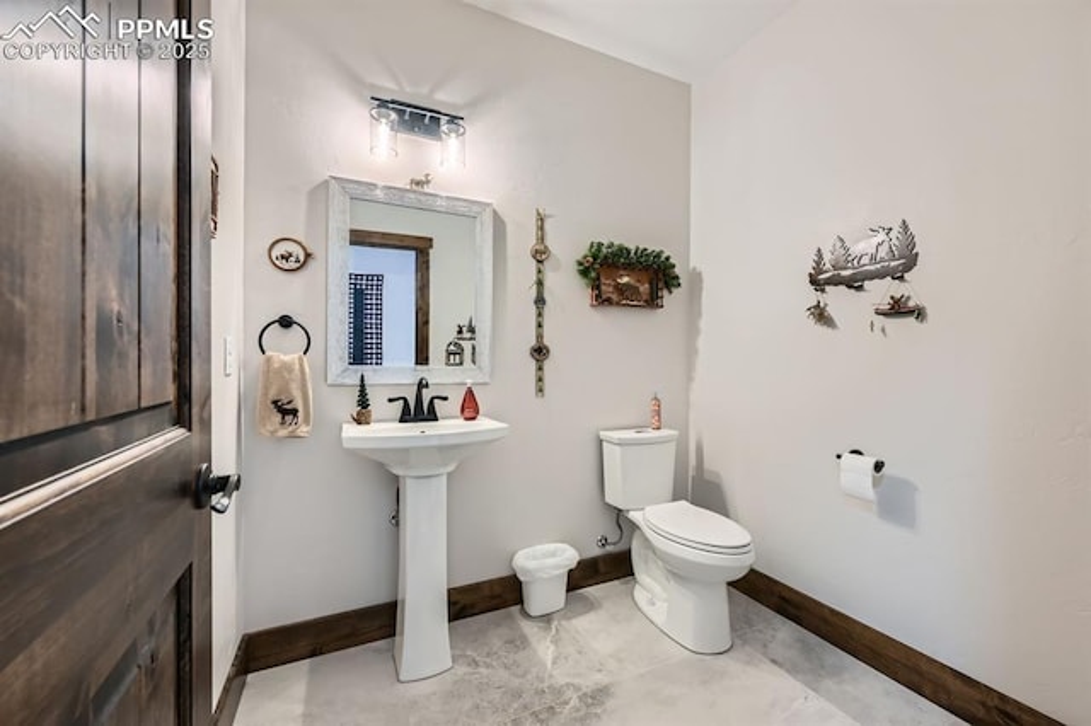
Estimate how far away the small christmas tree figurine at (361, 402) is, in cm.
192.8
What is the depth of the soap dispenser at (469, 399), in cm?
210.5
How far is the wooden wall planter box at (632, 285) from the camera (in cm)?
250.8
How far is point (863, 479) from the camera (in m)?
1.81
